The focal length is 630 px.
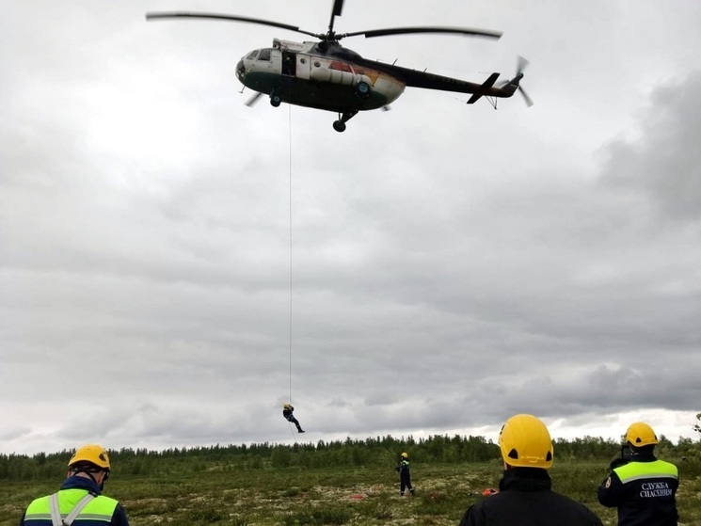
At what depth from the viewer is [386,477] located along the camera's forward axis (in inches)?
1350

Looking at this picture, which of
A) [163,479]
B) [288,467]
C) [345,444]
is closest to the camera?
[163,479]

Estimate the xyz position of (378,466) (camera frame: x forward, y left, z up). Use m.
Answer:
(48.34, -2.17, -15.65)

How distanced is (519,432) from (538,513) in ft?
1.72

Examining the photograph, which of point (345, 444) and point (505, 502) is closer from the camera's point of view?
point (505, 502)

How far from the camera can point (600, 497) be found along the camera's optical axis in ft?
22.9

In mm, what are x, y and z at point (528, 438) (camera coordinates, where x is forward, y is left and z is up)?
(3868, -1096, -1084)

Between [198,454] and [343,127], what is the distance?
67.2m

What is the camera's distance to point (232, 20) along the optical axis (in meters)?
19.0

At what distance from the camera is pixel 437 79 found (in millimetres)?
23841

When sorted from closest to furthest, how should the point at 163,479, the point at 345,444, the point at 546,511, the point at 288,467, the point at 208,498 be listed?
the point at 546,511, the point at 208,498, the point at 163,479, the point at 288,467, the point at 345,444

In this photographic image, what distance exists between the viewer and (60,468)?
59178 millimetres

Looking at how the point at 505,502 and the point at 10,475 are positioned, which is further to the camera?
the point at 10,475

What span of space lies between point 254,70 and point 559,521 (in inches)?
772

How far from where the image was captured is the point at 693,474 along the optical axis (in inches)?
988

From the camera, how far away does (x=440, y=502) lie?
2198cm

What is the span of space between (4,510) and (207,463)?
35241 millimetres

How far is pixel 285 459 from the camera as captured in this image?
176 ft

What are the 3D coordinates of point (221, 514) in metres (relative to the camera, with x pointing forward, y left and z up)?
(21.02, 4.32, -8.41)

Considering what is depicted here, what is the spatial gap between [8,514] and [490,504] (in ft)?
89.6

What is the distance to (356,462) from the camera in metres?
52.7

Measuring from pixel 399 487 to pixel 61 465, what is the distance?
4564 centimetres

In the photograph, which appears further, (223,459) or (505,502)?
(223,459)
